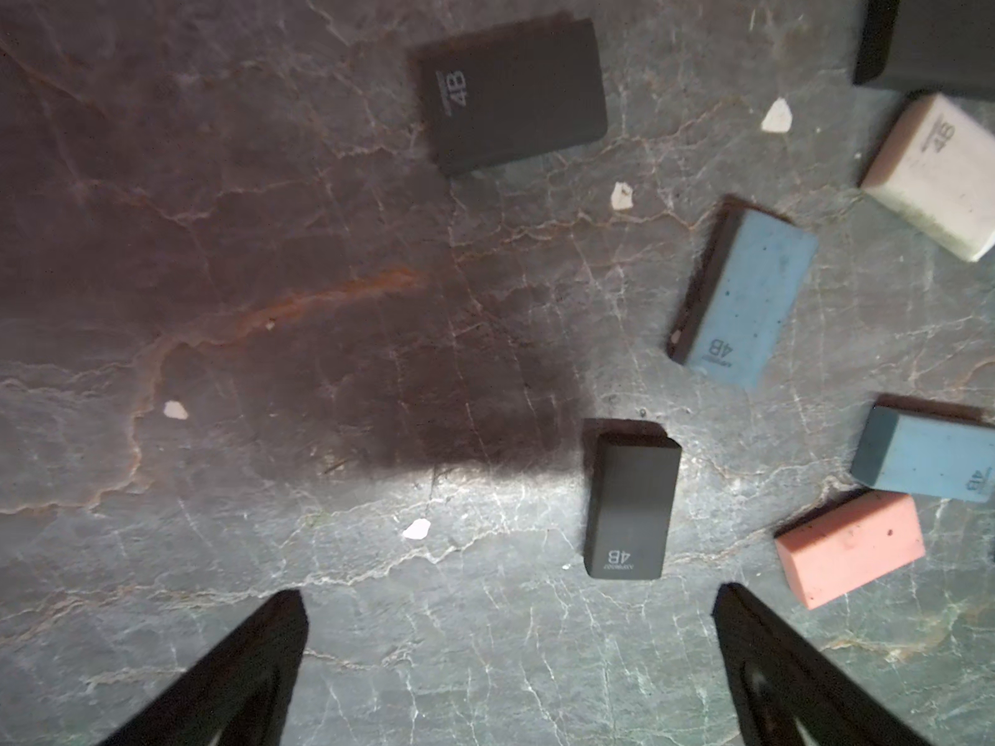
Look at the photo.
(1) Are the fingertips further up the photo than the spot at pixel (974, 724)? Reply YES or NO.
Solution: YES.
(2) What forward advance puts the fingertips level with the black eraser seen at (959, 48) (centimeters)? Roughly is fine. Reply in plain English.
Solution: The axial distance from the jaws to the black eraser seen at (959, 48) is 7 centimetres.
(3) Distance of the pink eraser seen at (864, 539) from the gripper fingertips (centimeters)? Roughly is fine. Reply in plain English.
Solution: Measured from the fingertips, the pink eraser seen at (864, 539) is 13 centimetres away.
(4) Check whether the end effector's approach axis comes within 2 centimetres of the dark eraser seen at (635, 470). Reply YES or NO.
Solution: NO
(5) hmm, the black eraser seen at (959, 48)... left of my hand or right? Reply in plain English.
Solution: Measured against the claw, the black eraser seen at (959, 48) lies right.
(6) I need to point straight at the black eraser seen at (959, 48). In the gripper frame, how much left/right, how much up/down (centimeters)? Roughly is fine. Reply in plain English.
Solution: The alignment correction needed for the black eraser seen at (959, 48) in the end effector's frame is 12 centimetres right and 11 centimetres up.
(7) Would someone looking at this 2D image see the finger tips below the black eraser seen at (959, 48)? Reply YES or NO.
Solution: YES.
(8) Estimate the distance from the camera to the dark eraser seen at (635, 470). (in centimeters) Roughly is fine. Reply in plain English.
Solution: The camera's distance to the dark eraser seen at (635, 470) comes out to 13 centimetres.
